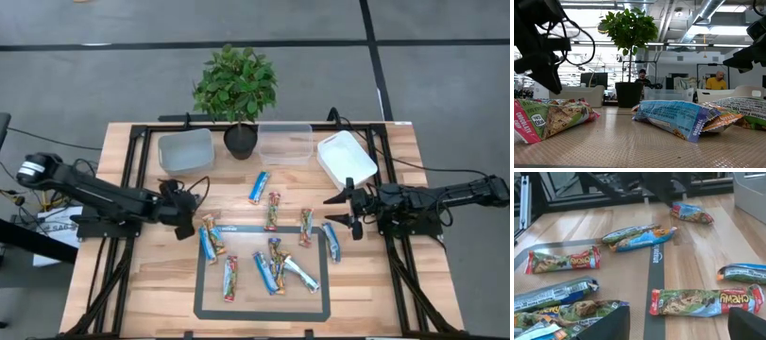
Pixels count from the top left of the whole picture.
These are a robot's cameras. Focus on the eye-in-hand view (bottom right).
**Question:** Am I to the right of the bars seen at (x=705, y=300), meaning I should slide left?
**Answer:** No

**Question:** how far away is the bars seen at (x=705, y=300) from the camera in this shot
No need to be exact.
**Answer:** 29 cm

